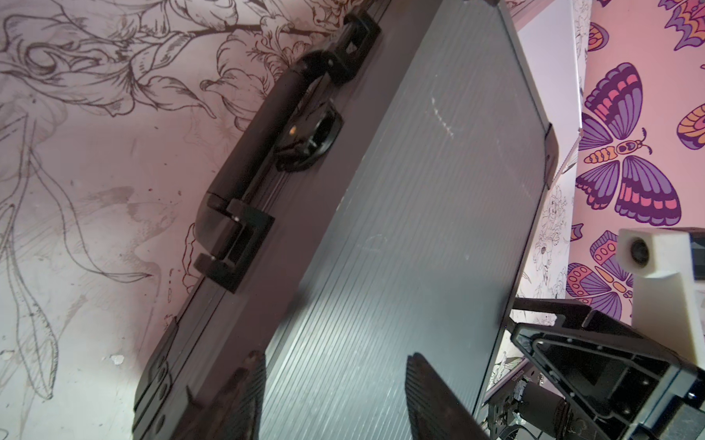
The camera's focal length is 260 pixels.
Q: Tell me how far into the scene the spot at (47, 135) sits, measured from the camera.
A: Looking through the camera, the spot at (47, 135) is about 12.1 cm away.
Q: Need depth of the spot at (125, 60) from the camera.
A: The distance between the lens and the spot at (125, 60) is 13.7 cm.
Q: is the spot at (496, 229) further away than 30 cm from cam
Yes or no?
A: No.
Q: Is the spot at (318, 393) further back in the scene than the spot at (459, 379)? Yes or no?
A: No.
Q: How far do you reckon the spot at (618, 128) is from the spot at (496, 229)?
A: The segment joining the spot at (618, 128) and the spot at (496, 229) has a length of 66.9 cm.
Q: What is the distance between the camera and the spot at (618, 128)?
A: The z-distance from the camera to the spot at (618, 128) is 62.2 cm.
